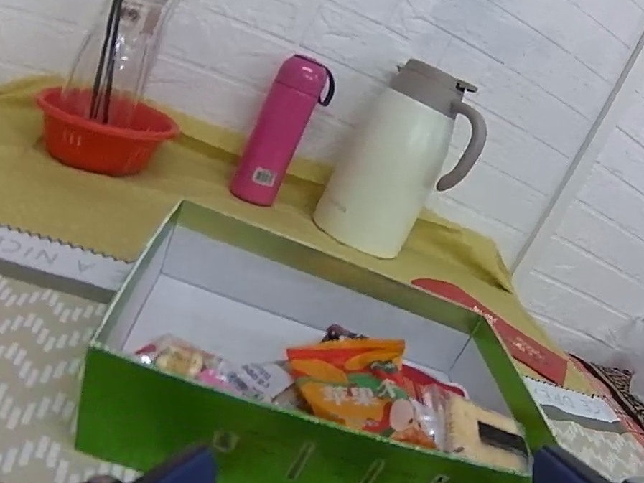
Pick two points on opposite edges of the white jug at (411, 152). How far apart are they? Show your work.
True span ≈ 25.6 cm
Opposite edges: (355, 248), (456, 79)
Apparent span = √((456 - 355)² + (248 - 79)²) = 197 px
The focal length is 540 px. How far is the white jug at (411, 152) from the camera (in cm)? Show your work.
Distance from the camera = focal length · true span / apparent span = 540 · 25.6 / 197 = 70.2 cm
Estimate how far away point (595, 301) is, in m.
1.015
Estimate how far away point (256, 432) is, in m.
0.237
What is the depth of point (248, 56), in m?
0.634
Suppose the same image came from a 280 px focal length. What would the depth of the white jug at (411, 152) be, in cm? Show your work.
Distance from the camera = focal length · true span / apparent span = 280 · 25.6 / 197 = 36.4 cm
